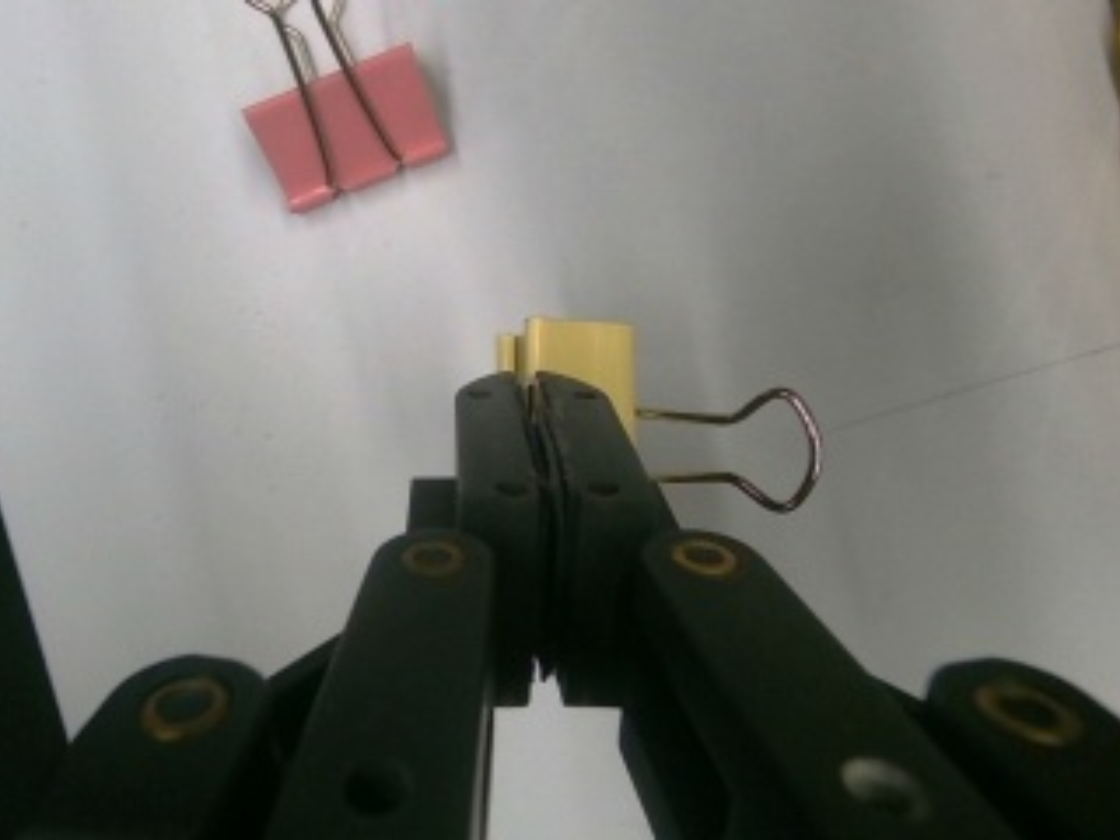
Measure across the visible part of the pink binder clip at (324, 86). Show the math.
Real size ~ 4.1 cm
Edge pixels: (245, 118), (411, 51)
Size in pixels = sqrt((411 - 245)**2 + (118 - 51)**2) = 179 px
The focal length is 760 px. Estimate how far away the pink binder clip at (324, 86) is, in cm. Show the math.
Distance = focal length * real size / size in pixels = 760 * 4.1 / 179 = 17.4 cm
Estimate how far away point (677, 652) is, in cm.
6.7
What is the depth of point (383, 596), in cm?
7.0
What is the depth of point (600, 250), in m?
0.187
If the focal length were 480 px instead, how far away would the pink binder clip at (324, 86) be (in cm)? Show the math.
Distance = focal length * real size / size in pixels = 480 * 4.1 / 179 = 11.0 cm
